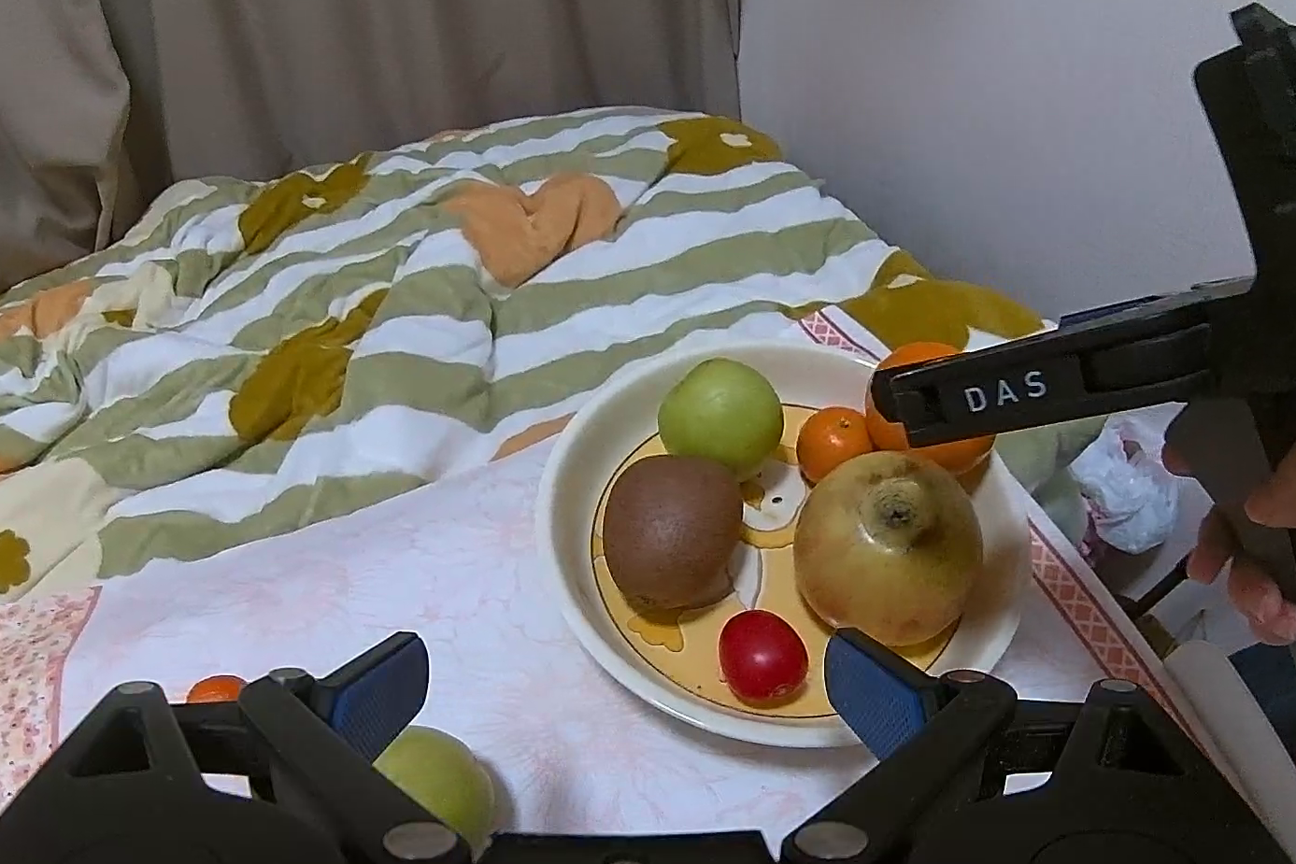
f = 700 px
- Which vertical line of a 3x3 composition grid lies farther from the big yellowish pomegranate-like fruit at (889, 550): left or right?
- Left.
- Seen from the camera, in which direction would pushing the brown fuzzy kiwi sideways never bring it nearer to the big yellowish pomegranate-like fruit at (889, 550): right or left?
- Left.
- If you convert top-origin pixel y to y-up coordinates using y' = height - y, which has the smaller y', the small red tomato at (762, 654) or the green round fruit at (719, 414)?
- The small red tomato.
